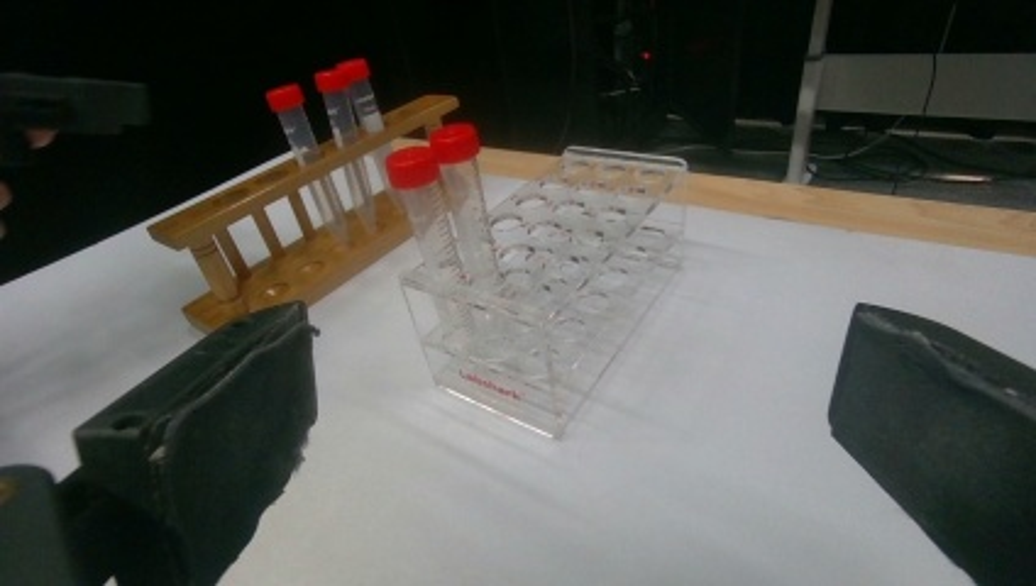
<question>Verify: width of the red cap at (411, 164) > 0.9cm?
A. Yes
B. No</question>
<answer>A</answer>
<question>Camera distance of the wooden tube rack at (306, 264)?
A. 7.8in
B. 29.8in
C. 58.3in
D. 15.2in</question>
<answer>D</answer>
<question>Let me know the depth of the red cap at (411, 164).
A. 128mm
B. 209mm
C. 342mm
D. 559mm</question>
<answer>B</answer>
